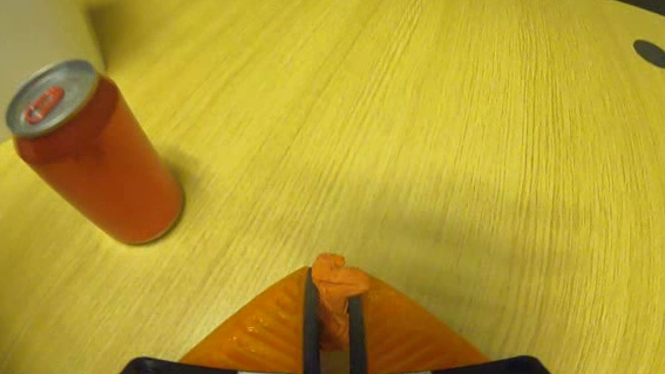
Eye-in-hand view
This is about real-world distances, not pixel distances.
- d(the point at 17,184, the point at 397,59): 363 millimeters
- depth of the point at 55,246: 212 millimeters
- the point at 183,229 distance from lens: 224 millimeters
